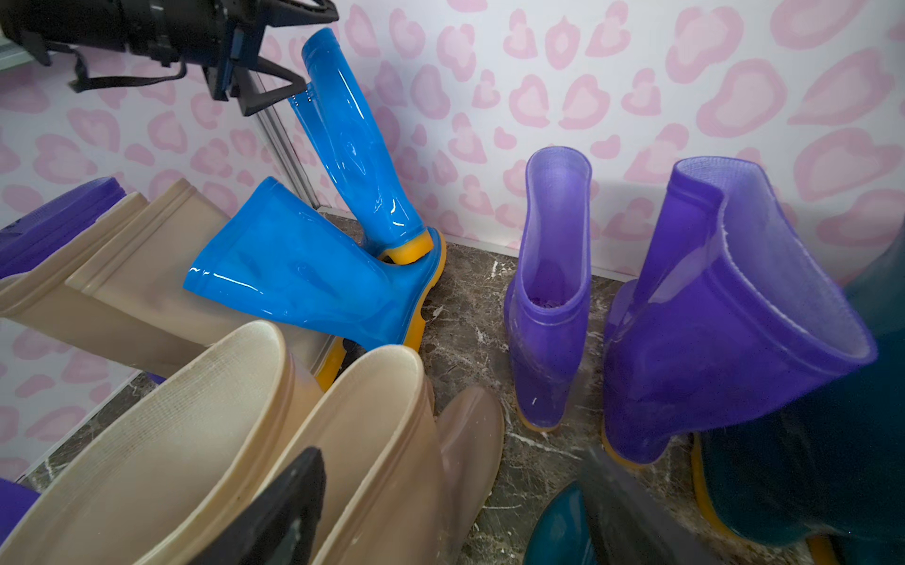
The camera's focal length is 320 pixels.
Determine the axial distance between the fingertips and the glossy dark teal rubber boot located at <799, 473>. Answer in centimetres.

approximately 8 centimetres

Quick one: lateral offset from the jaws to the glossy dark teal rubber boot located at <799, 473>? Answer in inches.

right 9 inches

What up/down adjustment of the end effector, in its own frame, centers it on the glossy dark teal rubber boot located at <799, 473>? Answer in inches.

down 4 inches

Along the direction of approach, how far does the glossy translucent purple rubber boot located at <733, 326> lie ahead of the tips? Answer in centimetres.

approximately 8 centimetres

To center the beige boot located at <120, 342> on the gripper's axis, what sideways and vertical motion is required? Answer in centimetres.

left 34 centimetres / down 11 centimetres

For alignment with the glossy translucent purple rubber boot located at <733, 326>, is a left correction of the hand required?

no

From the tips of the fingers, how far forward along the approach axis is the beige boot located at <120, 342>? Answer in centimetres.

approximately 20 centimetres

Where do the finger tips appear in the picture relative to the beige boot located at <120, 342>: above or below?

below

